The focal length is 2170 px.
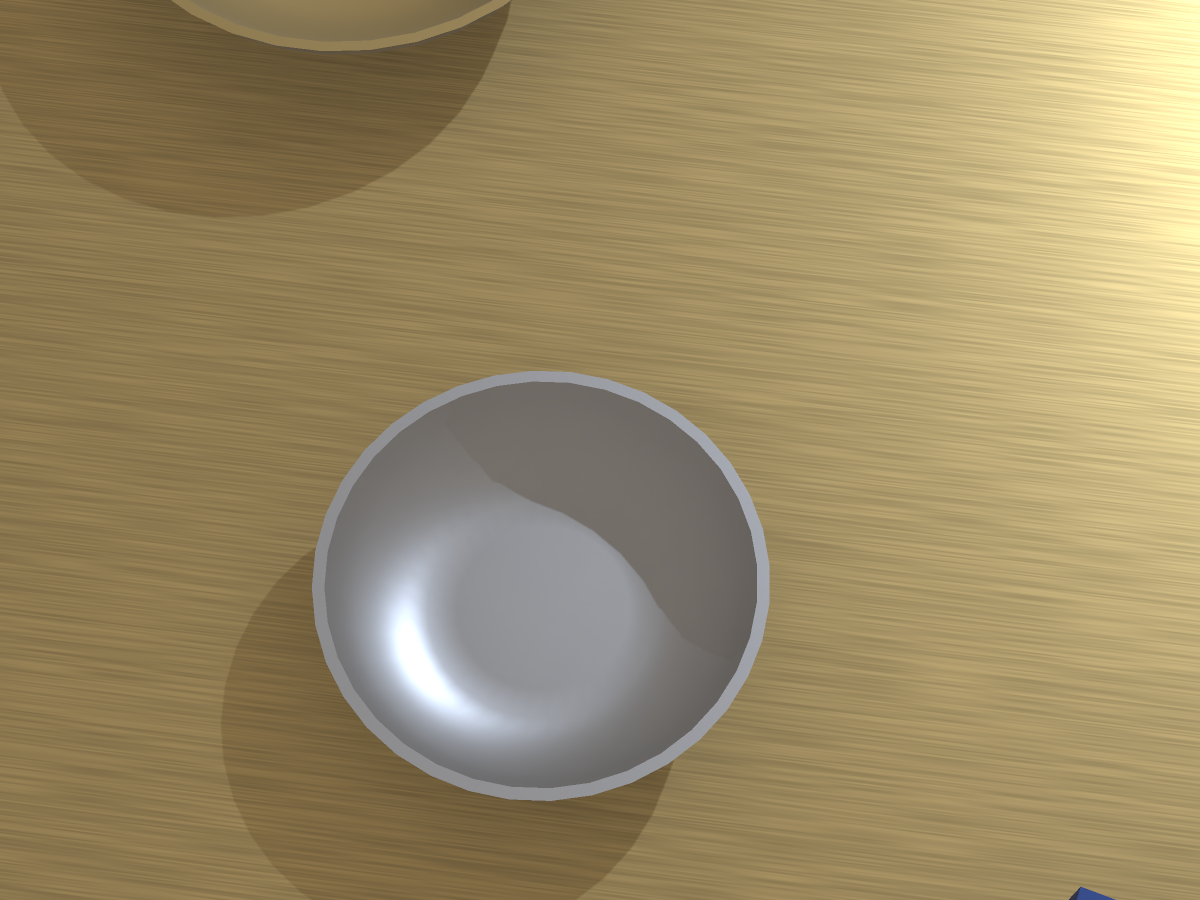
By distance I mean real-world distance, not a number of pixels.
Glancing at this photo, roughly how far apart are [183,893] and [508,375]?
14.8 cm

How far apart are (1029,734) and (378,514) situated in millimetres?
169

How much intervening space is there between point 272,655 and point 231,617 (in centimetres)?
1.5

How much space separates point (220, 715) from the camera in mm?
533

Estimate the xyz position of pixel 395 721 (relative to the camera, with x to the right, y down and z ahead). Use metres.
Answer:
(-0.048, 0.064, 0.514)

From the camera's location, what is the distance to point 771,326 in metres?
0.58

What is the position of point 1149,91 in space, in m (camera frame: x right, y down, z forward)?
(0.154, -0.100, 0.607)

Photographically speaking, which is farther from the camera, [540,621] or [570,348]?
[570,348]

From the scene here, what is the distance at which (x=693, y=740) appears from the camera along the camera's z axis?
505 mm

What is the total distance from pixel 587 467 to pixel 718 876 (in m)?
0.11

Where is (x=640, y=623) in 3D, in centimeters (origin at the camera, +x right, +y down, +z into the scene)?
(1.0, 4.3, 53.9)

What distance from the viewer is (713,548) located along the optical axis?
0.54 metres

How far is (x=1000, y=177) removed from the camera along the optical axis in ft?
1.95

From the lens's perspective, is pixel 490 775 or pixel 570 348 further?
pixel 570 348

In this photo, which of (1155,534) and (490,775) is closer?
(490,775)

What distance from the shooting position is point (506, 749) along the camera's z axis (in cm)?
52.1

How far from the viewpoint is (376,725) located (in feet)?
1.66

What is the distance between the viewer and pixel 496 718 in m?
0.53

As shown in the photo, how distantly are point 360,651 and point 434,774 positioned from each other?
4.0 cm

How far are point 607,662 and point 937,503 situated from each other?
96 mm

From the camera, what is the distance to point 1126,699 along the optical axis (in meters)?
0.54
